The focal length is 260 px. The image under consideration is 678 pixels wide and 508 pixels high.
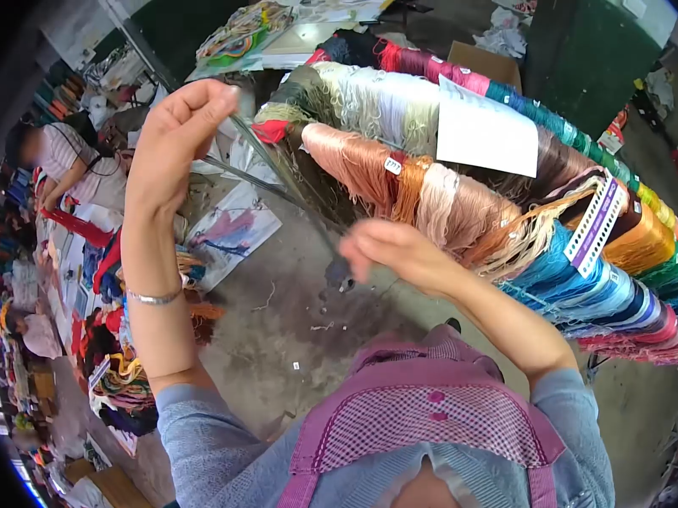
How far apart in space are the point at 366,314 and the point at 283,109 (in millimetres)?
1081

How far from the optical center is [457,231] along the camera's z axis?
1.599 feet

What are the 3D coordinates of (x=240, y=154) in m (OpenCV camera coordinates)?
(-0.721, -0.721, 1.719)

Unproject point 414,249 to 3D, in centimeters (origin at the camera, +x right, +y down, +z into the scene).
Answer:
(8.2, -0.5, 27.7)

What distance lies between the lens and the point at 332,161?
0.499 metres

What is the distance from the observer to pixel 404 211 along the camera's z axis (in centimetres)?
54.3

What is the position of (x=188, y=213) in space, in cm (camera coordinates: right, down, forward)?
(-116.9, -31.5, 177.8)

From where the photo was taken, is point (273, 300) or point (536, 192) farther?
point (273, 300)

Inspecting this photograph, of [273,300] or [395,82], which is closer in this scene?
[395,82]

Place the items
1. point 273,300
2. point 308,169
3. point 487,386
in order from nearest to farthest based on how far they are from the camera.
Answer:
point 487,386, point 308,169, point 273,300

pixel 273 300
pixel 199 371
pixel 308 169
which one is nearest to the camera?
pixel 199 371

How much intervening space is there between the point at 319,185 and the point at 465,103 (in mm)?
398

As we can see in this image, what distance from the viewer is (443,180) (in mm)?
427

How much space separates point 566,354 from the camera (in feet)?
0.758

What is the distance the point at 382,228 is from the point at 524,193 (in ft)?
1.470

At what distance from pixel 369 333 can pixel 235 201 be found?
3.830 ft

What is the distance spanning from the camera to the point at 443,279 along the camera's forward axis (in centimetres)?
26.9

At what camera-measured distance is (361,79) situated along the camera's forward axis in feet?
1.544

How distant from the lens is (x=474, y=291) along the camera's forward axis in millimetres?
265

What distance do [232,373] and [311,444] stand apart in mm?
1382

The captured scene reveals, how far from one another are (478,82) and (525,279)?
507 mm

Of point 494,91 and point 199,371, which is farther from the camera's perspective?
point 494,91

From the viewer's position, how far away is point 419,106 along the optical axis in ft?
1.503
